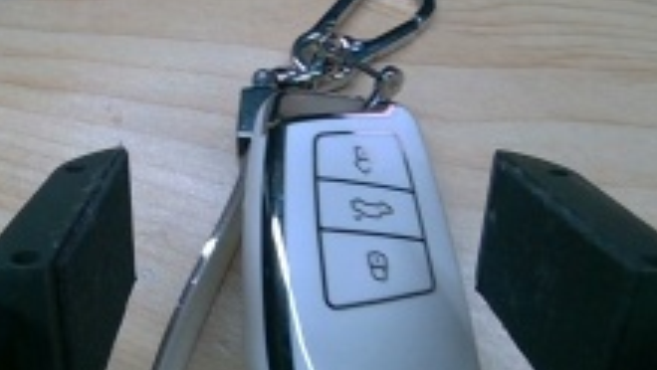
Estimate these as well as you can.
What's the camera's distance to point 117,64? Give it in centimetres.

16.0 cm

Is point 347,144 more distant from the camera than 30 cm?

Nope

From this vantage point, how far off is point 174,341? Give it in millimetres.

126 mm

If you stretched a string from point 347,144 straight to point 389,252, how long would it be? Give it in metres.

0.022 m

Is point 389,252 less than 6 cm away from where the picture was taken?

Nope

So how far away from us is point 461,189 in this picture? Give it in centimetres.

14.6 cm

